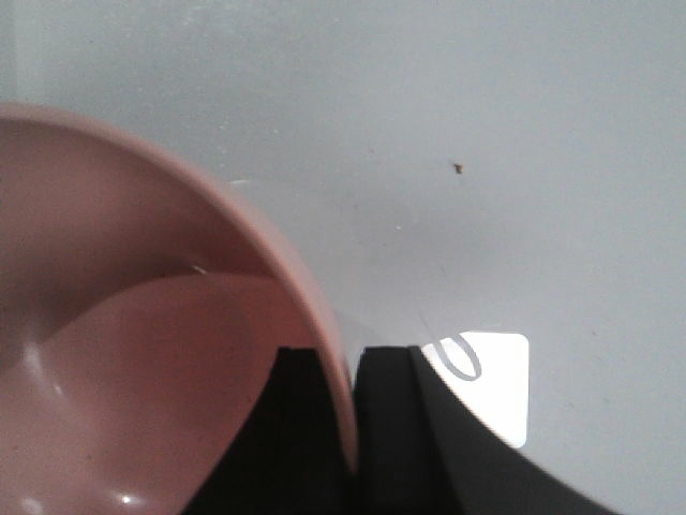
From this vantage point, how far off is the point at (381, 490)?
Around 73 millimeters
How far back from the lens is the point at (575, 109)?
Around 199 millimeters
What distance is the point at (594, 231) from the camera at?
Around 200 millimeters
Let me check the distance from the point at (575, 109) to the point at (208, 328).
Around 154 millimeters
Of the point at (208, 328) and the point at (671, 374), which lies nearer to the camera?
The point at (208, 328)
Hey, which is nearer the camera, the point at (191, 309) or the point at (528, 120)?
The point at (191, 309)
